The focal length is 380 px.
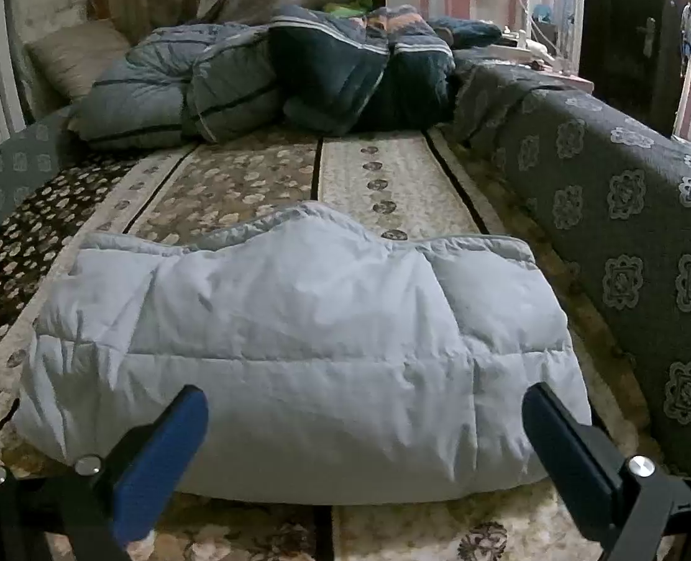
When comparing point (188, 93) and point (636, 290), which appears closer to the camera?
point (636, 290)

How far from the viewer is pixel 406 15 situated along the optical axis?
1.305 meters

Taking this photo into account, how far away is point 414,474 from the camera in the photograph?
10.66 inches

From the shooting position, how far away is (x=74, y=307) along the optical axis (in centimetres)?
31.7

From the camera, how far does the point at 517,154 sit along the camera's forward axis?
685mm

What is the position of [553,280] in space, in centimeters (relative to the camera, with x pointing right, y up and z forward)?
(31.1, -0.2, 50.5)

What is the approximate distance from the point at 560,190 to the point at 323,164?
22.43 inches

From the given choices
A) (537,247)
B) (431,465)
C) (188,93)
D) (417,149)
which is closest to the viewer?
(431,465)

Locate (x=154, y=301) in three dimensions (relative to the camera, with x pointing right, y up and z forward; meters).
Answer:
(-0.180, -0.021, 0.324)

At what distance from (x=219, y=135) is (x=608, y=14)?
2.445 meters

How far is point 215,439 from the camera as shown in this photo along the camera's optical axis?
27.0 centimetres

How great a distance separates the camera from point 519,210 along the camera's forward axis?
0.646 m

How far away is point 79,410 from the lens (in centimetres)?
28.1

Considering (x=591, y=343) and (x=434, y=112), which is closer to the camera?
(x=591, y=343)

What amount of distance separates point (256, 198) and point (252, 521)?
64.3 cm

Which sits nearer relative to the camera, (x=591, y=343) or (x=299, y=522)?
(x=299, y=522)

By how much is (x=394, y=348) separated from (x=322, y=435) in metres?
0.089

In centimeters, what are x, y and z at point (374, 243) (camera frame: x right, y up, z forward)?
(3.0, 3.9, 39.8)

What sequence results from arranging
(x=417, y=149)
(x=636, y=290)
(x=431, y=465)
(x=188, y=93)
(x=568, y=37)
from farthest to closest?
(x=568, y=37)
(x=188, y=93)
(x=417, y=149)
(x=636, y=290)
(x=431, y=465)

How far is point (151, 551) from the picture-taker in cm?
25.7

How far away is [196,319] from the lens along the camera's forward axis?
1.019 feet

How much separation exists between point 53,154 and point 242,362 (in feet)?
4.616

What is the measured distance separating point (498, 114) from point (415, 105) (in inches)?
12.51
